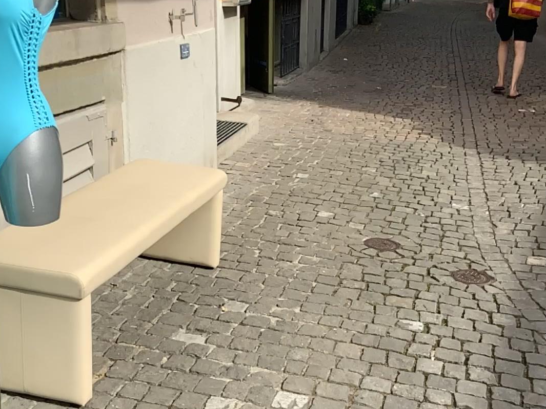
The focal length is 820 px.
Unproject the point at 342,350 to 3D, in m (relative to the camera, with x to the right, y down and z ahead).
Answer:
(0.27, 0.56, 3.13)

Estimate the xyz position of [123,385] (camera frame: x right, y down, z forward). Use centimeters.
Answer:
(-51, 62, 278)

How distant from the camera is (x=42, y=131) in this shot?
2000 millimetres

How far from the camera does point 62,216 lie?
9.56ft

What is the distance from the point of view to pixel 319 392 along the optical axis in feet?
9.23

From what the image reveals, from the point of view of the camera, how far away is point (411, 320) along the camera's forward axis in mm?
3435

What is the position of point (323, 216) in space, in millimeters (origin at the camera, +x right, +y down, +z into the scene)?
(287, 68, 4662)

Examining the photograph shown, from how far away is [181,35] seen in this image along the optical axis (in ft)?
14.1

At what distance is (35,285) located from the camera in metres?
2.53

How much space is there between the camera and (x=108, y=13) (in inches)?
139

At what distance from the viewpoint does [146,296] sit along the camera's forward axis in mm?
3472

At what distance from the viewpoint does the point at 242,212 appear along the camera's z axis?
4634 mm
